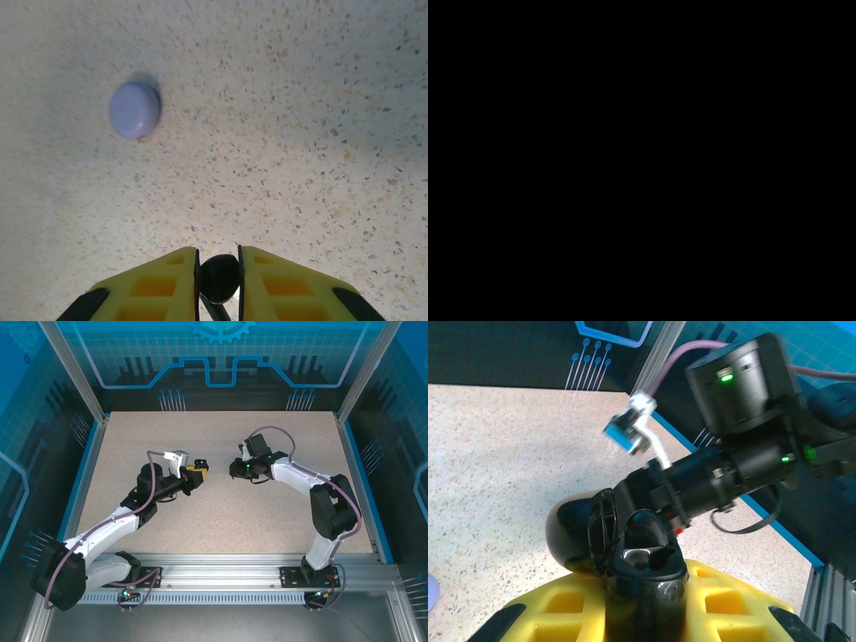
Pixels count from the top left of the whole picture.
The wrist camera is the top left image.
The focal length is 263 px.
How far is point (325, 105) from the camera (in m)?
0.156
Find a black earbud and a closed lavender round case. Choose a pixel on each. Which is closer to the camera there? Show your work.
Black earbud: at (220, 277), depth ≈ 8.4 cm
Closed lavender round case: at (135, 109), depth ≈ 21.1 cm
Compare the depths: 8.4 < 21.1
Closer to the camera: black earbud
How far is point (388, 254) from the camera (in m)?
0.141
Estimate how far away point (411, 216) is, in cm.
13.6
